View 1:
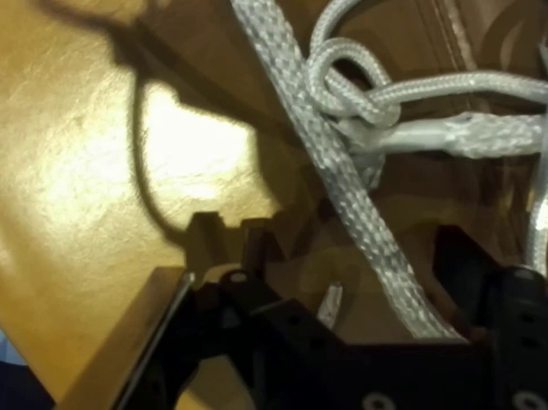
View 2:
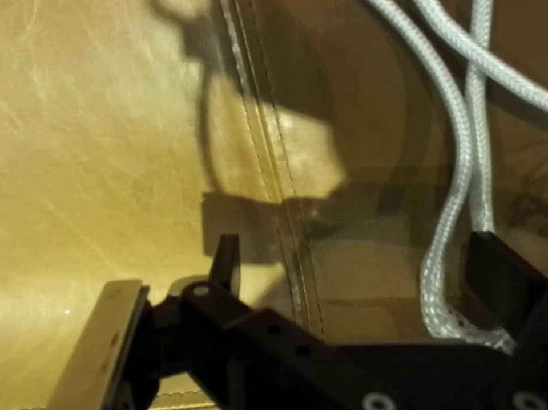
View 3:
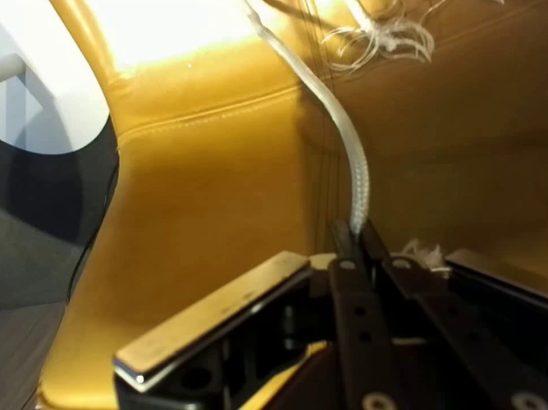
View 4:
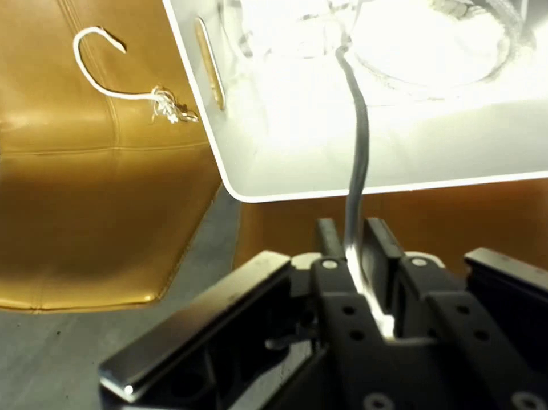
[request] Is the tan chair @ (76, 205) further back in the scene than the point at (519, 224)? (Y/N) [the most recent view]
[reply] Y
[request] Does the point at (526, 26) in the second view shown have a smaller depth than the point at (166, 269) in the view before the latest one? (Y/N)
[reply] Y
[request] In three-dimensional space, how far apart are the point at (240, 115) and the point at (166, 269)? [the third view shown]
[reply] around 16 cm
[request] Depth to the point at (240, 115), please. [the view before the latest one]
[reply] around 37 cm
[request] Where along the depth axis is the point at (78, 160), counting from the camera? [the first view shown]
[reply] around 17 cm
